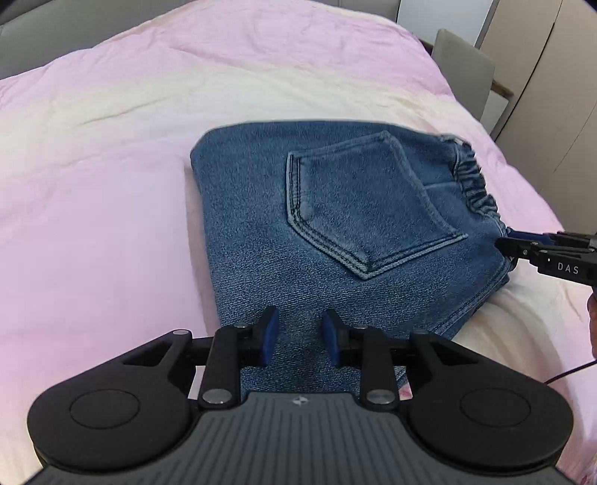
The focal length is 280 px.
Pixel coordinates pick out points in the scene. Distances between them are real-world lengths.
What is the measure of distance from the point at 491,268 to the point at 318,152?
0.189 metres

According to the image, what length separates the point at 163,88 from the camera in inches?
12.65

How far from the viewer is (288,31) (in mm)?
502

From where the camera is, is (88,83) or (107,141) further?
(88,83)

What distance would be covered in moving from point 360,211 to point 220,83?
0.317 metres

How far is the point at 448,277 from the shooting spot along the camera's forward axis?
187 millimetres

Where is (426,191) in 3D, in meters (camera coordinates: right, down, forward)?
(0.120, -0.054, 0.241)

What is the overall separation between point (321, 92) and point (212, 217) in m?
0.330

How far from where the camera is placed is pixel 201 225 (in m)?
0.200

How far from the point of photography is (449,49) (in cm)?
72.5

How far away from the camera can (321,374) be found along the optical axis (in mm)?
135

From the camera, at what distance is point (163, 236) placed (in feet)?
0.610

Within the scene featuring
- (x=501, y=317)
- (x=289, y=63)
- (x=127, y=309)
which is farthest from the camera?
(x=289, y=63)

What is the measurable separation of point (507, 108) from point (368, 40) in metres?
1.195

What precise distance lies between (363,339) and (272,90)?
0.385 meters

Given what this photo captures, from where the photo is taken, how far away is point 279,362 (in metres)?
0.133

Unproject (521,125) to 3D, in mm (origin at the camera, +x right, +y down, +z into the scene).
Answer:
(1268, -704, 1094)

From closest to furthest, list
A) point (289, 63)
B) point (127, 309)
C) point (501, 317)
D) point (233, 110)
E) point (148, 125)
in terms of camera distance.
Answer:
point (127, 309) < point (501, 317) < point (148, 125) < point (233, 110) < point (289, 63)

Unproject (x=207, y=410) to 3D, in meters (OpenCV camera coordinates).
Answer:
(-0.022, 0.039, 0.056)

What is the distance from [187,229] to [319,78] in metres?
0.392

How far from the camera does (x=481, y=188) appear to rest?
0.265 metres

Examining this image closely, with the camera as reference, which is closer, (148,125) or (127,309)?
(127,309)

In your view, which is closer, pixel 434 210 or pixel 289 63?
pixel 434 210
